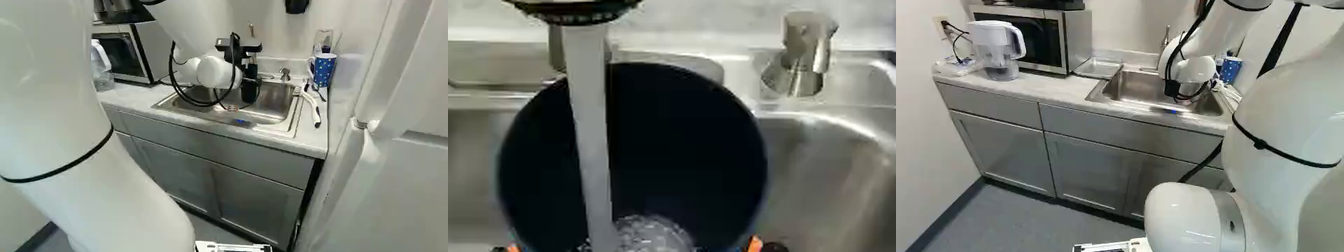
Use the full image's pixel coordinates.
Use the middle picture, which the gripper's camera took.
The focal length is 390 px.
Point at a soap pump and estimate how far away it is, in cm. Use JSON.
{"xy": [804, 56], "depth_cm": 32.7}
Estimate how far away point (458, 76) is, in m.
0.36
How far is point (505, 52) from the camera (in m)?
0.39
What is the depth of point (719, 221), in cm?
15.8
